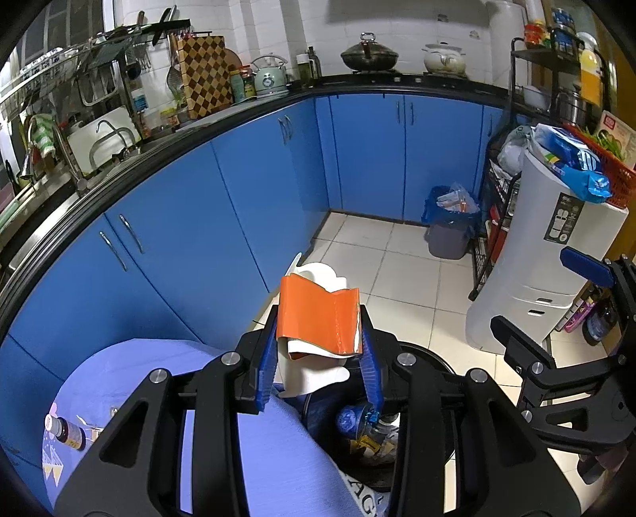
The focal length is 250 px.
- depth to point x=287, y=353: 11.2 centimeters
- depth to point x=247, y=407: 6.2 centimeters
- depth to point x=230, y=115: 64.9 centimeters
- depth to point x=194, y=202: 61.1 centimeters
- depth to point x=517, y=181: 52.8 centimeters
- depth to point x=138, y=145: 74.0 centimeters
